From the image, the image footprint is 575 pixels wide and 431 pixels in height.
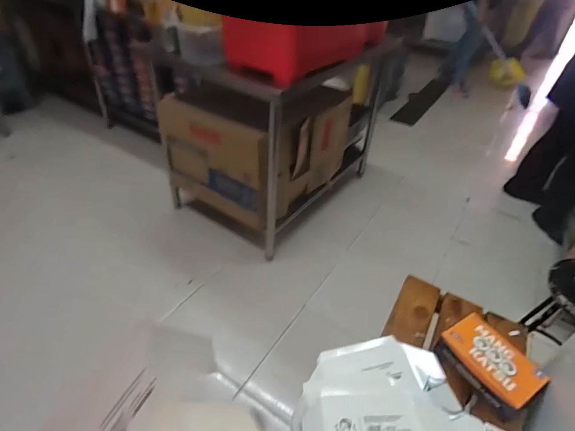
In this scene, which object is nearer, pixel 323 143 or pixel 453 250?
pixel 323 143

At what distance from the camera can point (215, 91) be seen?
1513 millimetres

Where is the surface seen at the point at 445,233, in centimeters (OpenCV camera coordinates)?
(83.0, 9.6, 185.8)

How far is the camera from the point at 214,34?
1.135 meters

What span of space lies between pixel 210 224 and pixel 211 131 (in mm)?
621

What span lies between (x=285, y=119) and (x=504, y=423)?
97.1 centimetres

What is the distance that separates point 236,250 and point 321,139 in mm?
640

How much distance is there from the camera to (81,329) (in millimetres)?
1285

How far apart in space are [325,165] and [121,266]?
102.2cm

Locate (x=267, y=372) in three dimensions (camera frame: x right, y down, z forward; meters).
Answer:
(-0.071, 0.543, 1.219)

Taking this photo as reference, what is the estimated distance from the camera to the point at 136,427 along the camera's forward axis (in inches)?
14.33

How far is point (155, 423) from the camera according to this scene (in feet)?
1.258

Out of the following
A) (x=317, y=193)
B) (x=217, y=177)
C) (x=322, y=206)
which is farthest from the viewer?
(x=322, y=206)

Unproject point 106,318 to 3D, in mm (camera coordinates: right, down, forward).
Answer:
(-696, 397, 1356)

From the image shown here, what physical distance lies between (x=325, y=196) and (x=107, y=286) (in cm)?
120.6

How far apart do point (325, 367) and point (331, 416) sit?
9.2cm

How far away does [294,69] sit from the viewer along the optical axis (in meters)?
1.071

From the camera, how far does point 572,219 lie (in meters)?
1.799

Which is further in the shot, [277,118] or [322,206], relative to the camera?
[322,206]

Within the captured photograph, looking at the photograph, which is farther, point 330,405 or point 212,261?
point 212,261

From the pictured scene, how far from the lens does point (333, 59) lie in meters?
1.215

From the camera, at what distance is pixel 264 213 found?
1.411 meters

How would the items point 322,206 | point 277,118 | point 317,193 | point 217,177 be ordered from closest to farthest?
1. point 277,118
2. point 217,177
3. point 317,193
4. point 322,206
